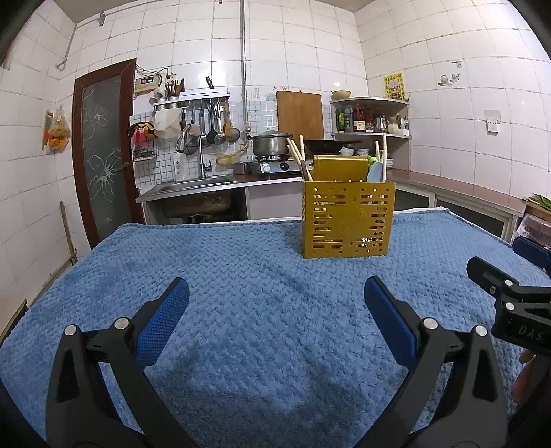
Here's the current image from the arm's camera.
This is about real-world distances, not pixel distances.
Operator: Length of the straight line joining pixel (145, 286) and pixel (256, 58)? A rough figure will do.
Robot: I get 1.86 m.
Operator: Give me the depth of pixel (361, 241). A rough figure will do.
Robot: 0.33 m.
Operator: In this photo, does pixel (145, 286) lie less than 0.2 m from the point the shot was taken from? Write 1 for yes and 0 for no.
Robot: 0
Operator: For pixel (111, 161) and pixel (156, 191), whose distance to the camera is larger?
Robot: My answer is pixel (111, 161).
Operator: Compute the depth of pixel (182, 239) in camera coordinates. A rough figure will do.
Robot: It's about 0.44 m away.
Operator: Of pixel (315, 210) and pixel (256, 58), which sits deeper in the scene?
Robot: Pixel (256, 58), I'd say.
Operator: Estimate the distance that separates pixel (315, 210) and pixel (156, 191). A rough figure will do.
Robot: About 1.11 m apart.
